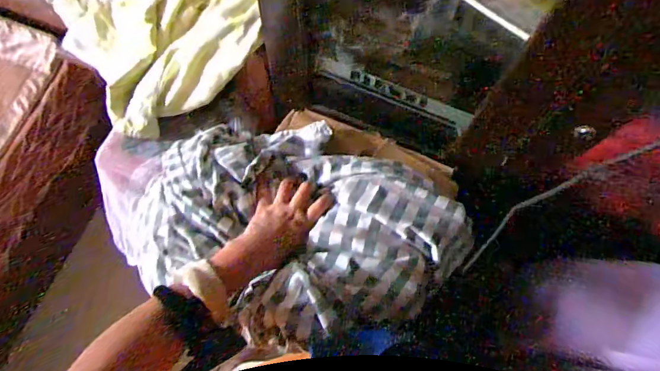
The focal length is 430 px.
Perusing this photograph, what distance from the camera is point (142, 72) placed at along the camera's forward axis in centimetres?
83.5

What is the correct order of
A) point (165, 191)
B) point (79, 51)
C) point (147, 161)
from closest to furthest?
1. point (165, 191)
2. point (147, 161)
3. point (79, 51)

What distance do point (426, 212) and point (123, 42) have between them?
0.745m

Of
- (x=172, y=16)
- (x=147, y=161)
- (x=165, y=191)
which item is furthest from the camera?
(x=147, y=161)

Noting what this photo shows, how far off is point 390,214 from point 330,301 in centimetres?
13.5

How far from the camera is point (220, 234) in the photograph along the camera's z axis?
0.562 metres

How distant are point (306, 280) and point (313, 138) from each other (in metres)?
0.254

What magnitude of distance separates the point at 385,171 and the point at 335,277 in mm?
162

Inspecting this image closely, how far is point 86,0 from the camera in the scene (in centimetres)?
83.4

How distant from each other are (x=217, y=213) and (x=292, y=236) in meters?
0.108

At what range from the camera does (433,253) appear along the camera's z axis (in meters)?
0.537

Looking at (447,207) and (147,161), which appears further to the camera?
(147,161)

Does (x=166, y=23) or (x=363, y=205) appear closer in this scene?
(x=363, y=205)

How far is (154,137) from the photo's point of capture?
85.4 centimetres

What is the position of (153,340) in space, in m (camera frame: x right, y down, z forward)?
(-0.180, 0.158, 0.435)

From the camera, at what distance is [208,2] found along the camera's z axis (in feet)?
2.439

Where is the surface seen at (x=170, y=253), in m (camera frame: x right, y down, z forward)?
(-0.222, 0.096, 0.597)

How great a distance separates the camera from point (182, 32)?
0.764 m

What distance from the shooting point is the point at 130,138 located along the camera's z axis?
846 mm

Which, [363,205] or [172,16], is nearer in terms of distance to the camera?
[363,205]

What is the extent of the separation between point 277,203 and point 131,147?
0.426 metres

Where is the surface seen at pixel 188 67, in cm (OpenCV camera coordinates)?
(-24.8, -20.7, 75.0)

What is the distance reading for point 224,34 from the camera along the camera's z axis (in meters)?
0.698
